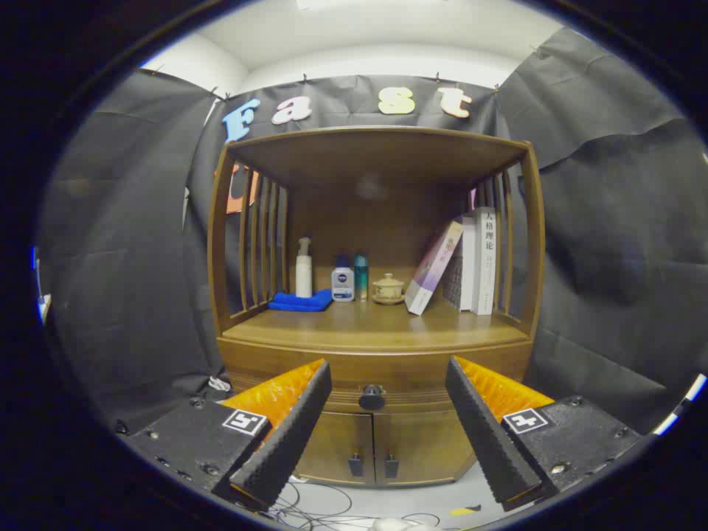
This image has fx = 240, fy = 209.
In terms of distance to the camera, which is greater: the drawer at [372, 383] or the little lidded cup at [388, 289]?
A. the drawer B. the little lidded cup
B.
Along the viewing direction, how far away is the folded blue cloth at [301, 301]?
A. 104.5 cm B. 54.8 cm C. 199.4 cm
B.
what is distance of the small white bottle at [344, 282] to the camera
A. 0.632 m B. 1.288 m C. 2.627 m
A.
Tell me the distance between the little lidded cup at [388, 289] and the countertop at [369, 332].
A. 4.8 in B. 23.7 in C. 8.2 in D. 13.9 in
C.
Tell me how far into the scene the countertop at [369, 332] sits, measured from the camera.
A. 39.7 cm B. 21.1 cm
A.
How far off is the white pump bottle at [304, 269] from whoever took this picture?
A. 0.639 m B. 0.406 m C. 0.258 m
A.
